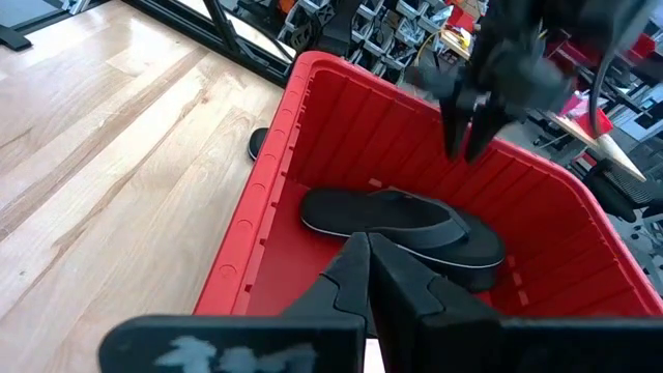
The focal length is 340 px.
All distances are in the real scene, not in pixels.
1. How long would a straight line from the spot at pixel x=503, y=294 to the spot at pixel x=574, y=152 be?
The distance is about 2462 mm.
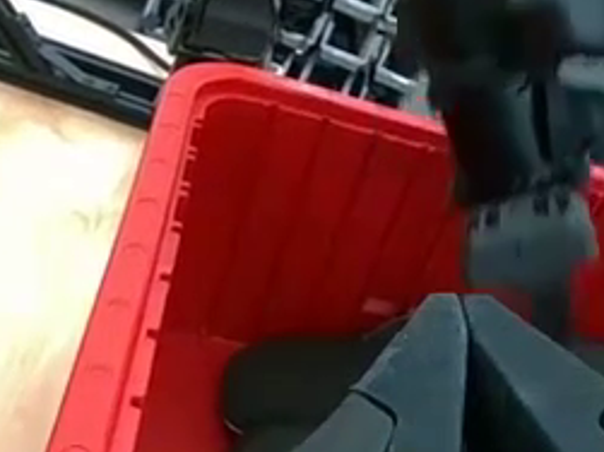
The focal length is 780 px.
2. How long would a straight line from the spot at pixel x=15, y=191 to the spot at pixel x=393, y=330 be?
The distance is about 309 mm.
